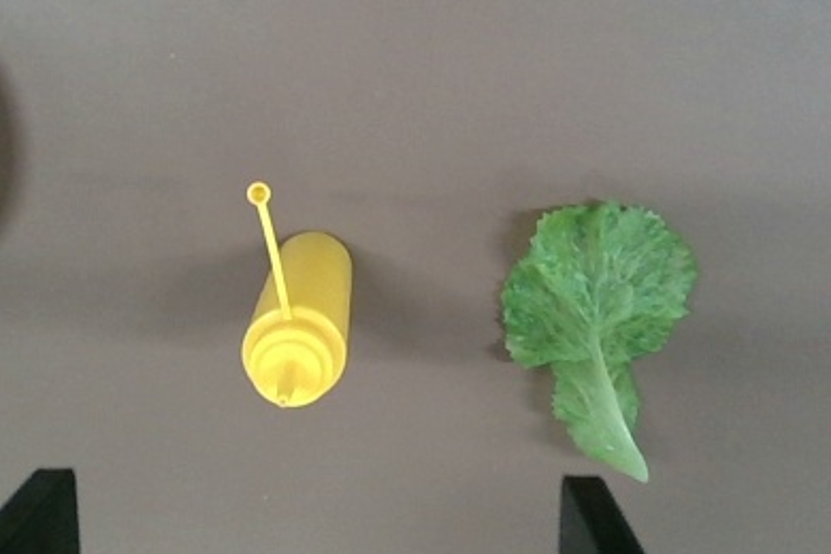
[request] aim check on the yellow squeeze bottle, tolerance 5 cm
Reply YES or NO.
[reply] YES
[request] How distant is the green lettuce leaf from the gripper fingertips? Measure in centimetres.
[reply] 36 cm
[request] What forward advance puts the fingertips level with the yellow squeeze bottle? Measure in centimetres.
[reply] 21 cm
